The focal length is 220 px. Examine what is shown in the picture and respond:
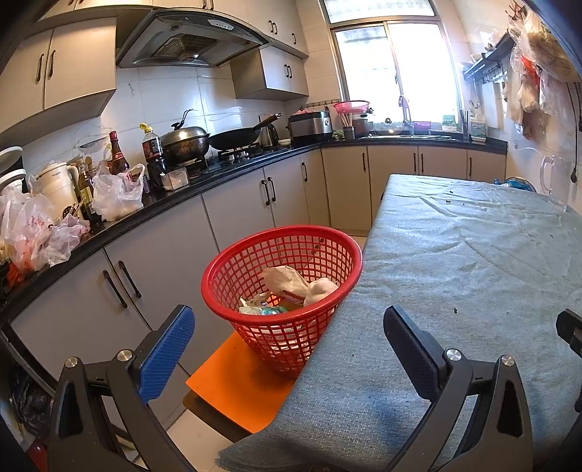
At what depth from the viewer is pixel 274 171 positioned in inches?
44.03

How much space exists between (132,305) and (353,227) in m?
1.643

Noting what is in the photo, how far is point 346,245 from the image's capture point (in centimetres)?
29.6

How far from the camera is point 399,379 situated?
120mm

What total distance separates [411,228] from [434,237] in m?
0.043

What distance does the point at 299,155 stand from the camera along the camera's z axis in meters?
1.331

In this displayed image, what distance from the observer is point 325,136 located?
1582mm

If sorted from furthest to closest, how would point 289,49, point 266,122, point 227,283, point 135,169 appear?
1. point 289,49
2. point 266,122
3. point 135,169
4. point 227,283

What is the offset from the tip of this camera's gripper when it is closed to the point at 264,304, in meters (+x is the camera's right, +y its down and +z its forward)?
(-0.038, 0.061, 0.202)

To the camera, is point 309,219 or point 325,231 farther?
point 309,219

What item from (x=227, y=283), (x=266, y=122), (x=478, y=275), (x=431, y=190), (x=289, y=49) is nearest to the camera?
(x=478, y=275)

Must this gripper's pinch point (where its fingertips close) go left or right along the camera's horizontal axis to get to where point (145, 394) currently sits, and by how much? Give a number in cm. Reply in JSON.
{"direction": "left", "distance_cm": 5.1}

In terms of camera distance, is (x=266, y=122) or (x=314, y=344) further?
(x=266, y=122)

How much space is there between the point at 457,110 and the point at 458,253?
2.056 meters

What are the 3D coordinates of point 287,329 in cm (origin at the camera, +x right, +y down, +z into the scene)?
(-0.2, 9.1, 22.0)

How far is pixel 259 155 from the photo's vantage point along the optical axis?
1.151 m

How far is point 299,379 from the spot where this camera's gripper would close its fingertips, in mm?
67

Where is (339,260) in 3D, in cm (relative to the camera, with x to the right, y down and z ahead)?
(7.5, 2.8, 32.6)

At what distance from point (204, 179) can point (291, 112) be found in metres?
1.756

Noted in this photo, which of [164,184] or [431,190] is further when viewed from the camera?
[164,184]

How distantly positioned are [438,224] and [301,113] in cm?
158.0

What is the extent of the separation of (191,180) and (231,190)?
16.8 centimetres

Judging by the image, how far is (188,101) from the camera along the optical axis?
3.670ft

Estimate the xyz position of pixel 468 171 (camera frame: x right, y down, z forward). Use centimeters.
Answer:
(122.8, -48.7, 111.0)

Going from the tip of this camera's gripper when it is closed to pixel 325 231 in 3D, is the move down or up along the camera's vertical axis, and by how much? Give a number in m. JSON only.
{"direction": "up", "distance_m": 0.051}

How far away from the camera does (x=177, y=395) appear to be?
2.091ft

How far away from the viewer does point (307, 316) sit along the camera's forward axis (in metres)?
0.195
